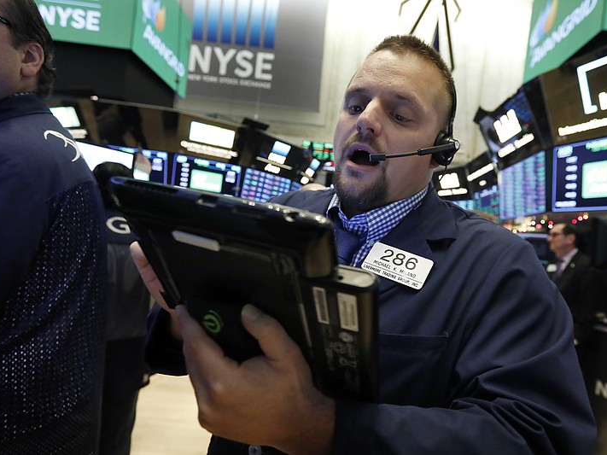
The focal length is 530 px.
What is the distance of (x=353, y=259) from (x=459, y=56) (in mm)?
13119

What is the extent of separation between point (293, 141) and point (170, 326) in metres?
12.3

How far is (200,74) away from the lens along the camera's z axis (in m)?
12.7

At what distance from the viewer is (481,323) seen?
39.6 inches

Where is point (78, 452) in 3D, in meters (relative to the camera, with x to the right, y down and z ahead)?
(-0.58, 0.57, 1.34)

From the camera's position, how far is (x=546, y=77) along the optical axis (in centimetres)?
369

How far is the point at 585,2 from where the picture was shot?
410cm

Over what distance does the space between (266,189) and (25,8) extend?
17.6ft

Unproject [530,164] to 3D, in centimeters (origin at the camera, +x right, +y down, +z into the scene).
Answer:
(180, -50, 416)

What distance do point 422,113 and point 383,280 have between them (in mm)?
440

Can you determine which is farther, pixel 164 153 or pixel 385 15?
pixel 385 15

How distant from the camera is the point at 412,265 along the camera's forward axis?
113 cm

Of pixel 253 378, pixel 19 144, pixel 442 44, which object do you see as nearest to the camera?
pixel 253 378

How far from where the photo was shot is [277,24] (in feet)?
41.2

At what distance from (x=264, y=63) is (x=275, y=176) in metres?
6.55

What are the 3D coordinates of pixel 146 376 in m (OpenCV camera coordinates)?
(-1.12, 1.07, 3.74)

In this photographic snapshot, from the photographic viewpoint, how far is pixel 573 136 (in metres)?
3.61

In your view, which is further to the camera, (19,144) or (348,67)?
(348,67)

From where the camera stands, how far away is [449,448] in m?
0.82

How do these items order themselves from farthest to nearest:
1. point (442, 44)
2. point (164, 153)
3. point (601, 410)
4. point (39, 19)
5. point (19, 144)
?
point (442, 44) → point (164, 153) → point (601, 410) → point (39, 19) → point (19, 144)

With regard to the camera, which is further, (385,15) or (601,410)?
(385,15)

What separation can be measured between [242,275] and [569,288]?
147 inches

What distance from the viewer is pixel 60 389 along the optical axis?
1288 mm
